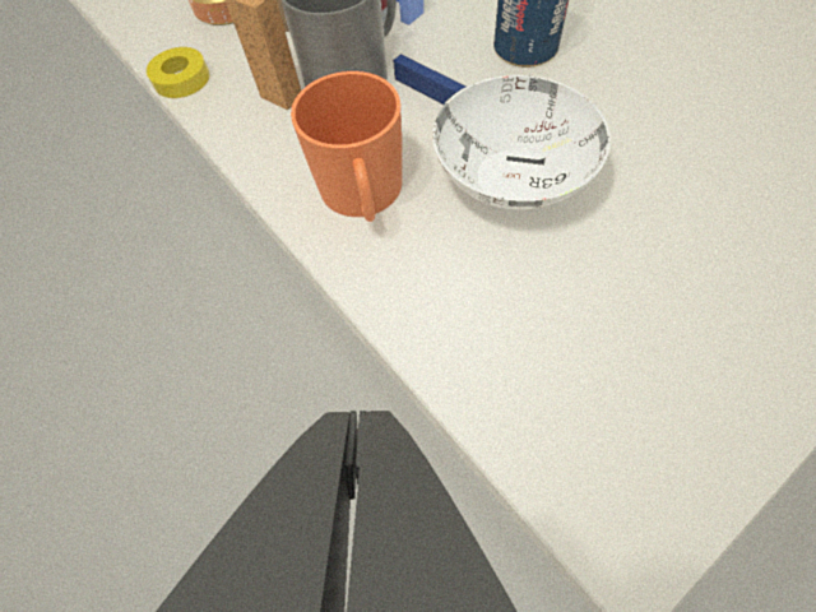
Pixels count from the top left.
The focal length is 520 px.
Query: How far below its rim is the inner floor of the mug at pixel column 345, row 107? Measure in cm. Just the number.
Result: 8.9
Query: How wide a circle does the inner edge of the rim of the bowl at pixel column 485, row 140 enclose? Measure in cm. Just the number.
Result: 15.0
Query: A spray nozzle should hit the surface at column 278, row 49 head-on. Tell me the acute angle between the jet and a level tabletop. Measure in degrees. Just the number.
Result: 0
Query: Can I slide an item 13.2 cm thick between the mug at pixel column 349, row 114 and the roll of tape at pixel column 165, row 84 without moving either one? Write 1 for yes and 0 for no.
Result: 1
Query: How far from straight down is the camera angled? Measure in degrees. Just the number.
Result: 29
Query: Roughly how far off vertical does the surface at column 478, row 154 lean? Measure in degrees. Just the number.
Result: 51
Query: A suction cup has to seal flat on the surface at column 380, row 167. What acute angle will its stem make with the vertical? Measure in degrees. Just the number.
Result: 87
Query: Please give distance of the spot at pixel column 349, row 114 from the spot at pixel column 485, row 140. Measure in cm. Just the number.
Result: 13.5
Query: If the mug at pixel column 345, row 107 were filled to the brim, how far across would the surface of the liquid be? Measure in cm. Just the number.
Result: 8.5
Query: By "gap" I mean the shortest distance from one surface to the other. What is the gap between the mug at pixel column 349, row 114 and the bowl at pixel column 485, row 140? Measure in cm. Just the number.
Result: 2.7
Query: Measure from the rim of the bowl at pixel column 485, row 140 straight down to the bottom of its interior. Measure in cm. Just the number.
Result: 5.4
